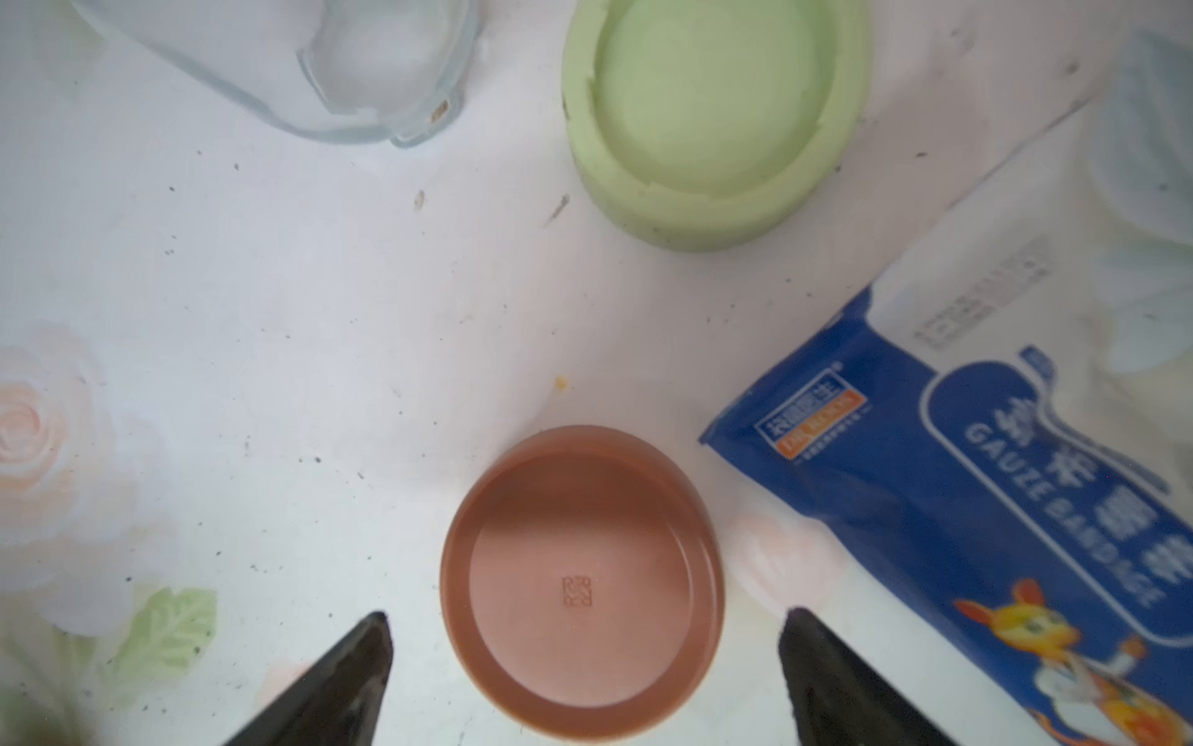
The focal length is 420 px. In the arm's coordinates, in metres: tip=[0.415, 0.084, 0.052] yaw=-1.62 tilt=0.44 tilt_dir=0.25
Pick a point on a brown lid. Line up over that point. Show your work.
Brown lid: pixel (581, 569)
Going straight down, the gripper lands at: (599, 578)
Gap right in the image: about -0.005 m
Gap up in the image: about 0.003 m
Image right, in the arm's axes = (cos(yaw), sin(yaw)) = (cos(-1.62), sin(-1.62)) = (-0.049, -0.999)
Image up, in the arm's axes = (-sin(yaw), cos(yaw)) = (0.999, -0.049)
Move = gap right * image right + gap up * image up = -0.005 * (-0.049, -0.999) + 0.003 * (0.999, -0.049) = (0.003, 0.005) m
New position = tip + move = (0.415, 0.084) + (0.003, 0.005) = (0.418, 0.089) m
Length of the move = sqrt(0.003^2 + 0.005^2) = 0.006 m
Lined up before the move (within 0.02 m)? 0.006 < 0.02, so yes
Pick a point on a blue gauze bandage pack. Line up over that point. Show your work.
Blue gauze bandage pack: pixel (968, 485)
Going straight down, the gripper lands at: (599, 578)
Gap right in the image: about 0.084 m
Gap up in the image: about 0.032 m
Image right, in the arm's axes = (cos(yaw), sin(yaw)) = (cos(-1.62), sin(-1.62)) = (-0.049, -0.999)
Image up, in the arm's axes = (-sin(yaw), cos(yaw)) = (0.999, -0.049)
Move = gap right * image right + gap up * image up = 0.084 * (-0.049, -0.999) + 0.032 * (0.999, -0.049) = (0.028, -0.085) m
New position = tip + move = (0.415, 0.084) + (0.028, -0.085) = (0.443, -0.001) m
Length of the move = sqrt(0.028^2 + (-0.085)^2) = 0.089 m
Lined up before the move (within 0.02 m)? 0.089 >= 0.02, so no
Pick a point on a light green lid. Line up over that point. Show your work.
Light green lid: pixel (717, 117)
Going straight down, the gripper lands at: (599, 578)
Gap right in the image: about 0.032 m
Gap up in the image: about 0.125 m
Image right, in the arm's axes = (cos(yaw), sin(yaw)) = (cos(-1.62), sin(-1.62)) = (-0.049, -0.999)
Image up, in the arm's axes = (-sin(yaw), cos(yaw)) = (0.999, -0.049)
Move = gap right * image right + gap up * image up = 0.032 * (-0.049, -0.999) + 0.125 * (0.999, -0.049) = (0.123, -0.038) m
New position = tip + move = (0.415, 0.084) + (0.123, -0.038) = (0.538, 0.046) m
Length of the move = sqrt(0.123^2 + (-0.038)^2) = 0.129 m
Lined up before the move (within 0.02 m)? 0.129 >= 0.02, so no
